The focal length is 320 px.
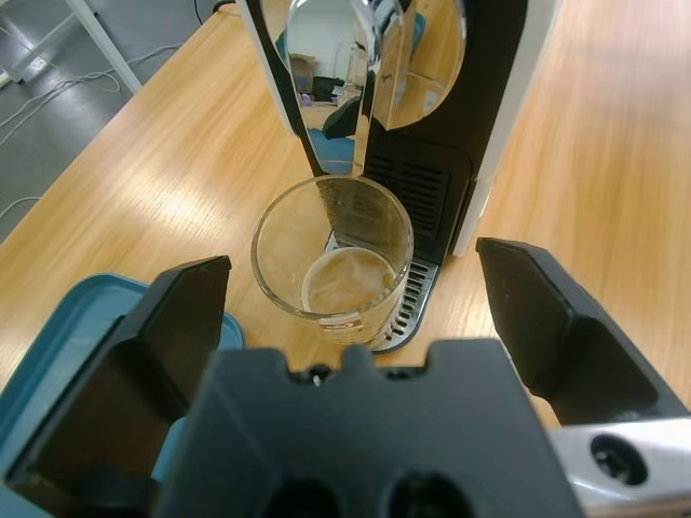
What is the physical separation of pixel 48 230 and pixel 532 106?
48.1cm

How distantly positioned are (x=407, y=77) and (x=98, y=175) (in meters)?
0.365

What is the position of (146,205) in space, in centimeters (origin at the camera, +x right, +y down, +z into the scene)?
(-19.6, -7.1, 30.5)

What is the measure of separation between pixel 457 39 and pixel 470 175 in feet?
0.196

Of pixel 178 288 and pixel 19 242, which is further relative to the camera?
pixel 19 242

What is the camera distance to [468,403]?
49 mm

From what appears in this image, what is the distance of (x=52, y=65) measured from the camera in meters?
1.857

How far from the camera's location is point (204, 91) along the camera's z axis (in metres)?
0.365

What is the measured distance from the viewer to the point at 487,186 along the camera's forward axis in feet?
0.548

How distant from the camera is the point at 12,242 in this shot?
1.006 feet

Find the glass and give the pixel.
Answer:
[333, 260]

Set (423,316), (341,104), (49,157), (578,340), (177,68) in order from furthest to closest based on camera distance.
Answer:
1. (49,157)
2. (177,68)
3. (423,316)
4. (341,104)
5. (578,340)

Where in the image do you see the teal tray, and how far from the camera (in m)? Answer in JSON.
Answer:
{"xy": [86, 332], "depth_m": 0.255}

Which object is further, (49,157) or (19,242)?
(49,157)

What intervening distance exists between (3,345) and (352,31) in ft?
1.199

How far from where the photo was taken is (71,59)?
1.849m

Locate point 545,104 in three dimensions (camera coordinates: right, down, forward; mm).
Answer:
(181, -165, 299)

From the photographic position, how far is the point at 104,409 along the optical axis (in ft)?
0.209

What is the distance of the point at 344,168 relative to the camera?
4.43 inches
